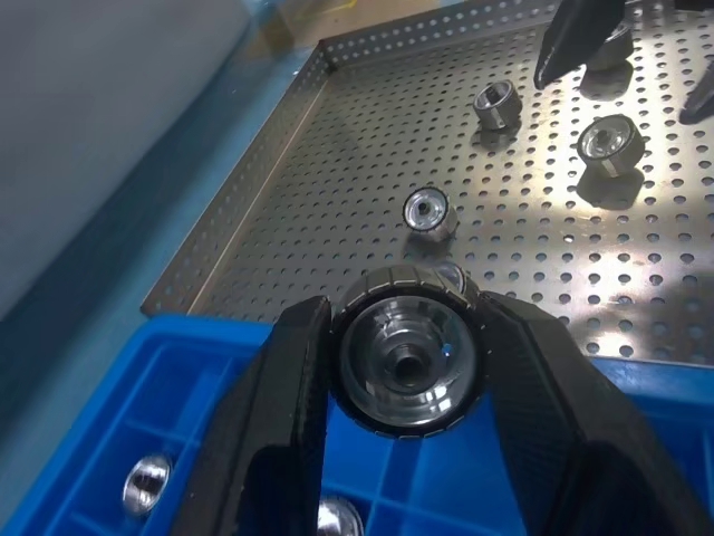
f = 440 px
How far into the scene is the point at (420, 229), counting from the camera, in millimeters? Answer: approximately 299 millimeters
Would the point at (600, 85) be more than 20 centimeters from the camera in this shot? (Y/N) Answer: Y
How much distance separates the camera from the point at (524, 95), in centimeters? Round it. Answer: approximately 38 centimeters
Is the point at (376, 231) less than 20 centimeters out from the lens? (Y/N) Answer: N
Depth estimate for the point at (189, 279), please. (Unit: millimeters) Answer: approximately 378 millimeters
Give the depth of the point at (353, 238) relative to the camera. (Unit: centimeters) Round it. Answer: approximately 35 centimeters
